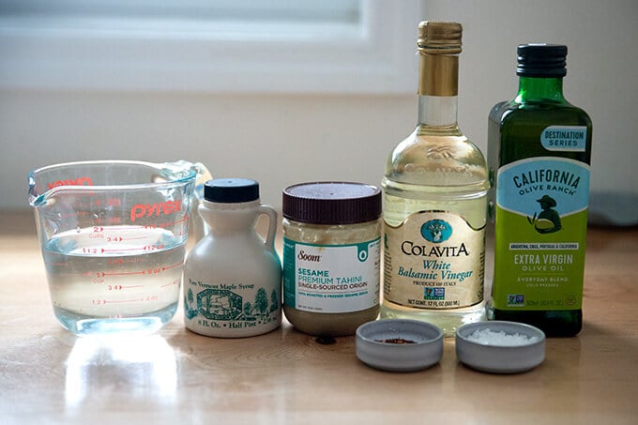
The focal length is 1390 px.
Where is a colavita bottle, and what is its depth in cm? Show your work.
Position in the image: (434, 202)
Edges: (434, 323), (440, 24)
Size in pixels = √((440 − 434)² + (323 − 24)²) = 299 px
Actual size ≈ 24.4 cm
Distance from the camera = focal length × actual size / size in pixels = 1390 × 24.4 / 299 = 113.4 cm
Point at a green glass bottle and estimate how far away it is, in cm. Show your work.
Position in the image: (539, 196)
Edges: (539, 44), (547, 334)
Size in pixels = √((547 − 539)² + (334 − 44)²) = 290 px
Actual size ≈ 23.5 cm
Distance from the camera = focal length × actual size / size in pixels = 1390 × 23.5 / 290 = 112.6 cm
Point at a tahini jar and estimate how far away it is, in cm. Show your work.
Position in the image: (331, 255)
Edges: (329, 334), (333, 182)
Size in pixels = √((333 − 329)² + (334 − 182)²) = 152 px
Actual size ≈ 12.4 cm
Distance from the camera = focal length × actual size / size in pixels = 1390 × 12.4 / 152 = 113.4 cm
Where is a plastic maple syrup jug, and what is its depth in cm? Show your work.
Position in the image: (233, 265)
Edges: (231, 336), (236, 178)
Size in pixels = √((236 − 231)² + (336 − 178)²) = 158 px
Actual size ≈ 13.0 cm
Distance from the camera = focal length × actual size / size in pixels = 1390 × 13.0 / 158 = 114.4 cm
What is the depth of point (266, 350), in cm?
112.1
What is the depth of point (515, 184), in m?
1.12
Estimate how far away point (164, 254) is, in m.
1.14
